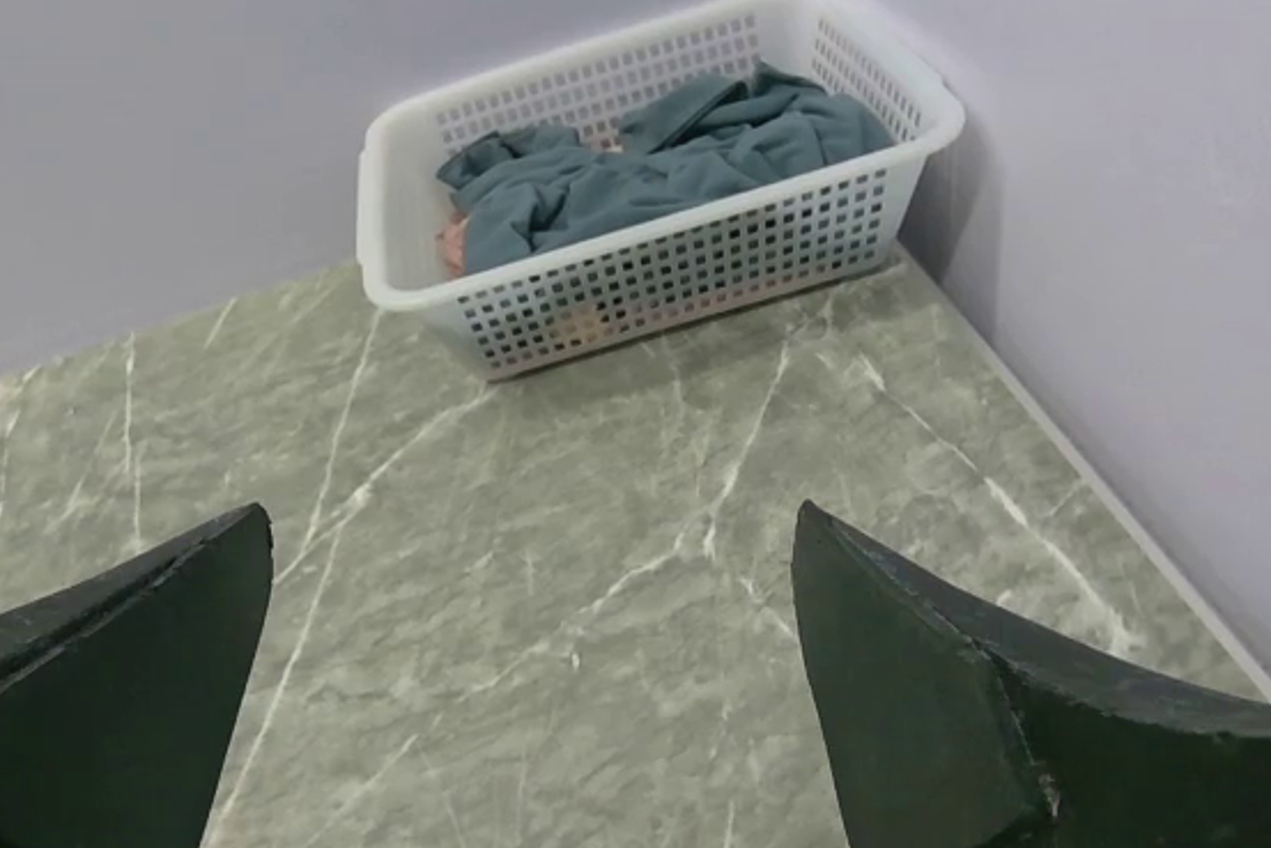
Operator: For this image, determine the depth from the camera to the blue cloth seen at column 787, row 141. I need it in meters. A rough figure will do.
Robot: That's 0.55 meters.
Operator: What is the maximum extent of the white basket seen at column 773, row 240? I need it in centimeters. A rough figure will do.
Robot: Around 35 centimeters long.
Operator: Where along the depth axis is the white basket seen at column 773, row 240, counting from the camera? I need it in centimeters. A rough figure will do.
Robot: It's 51 centimeters away.
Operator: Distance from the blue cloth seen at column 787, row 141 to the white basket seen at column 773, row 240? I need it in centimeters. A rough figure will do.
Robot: ~8 centimeters
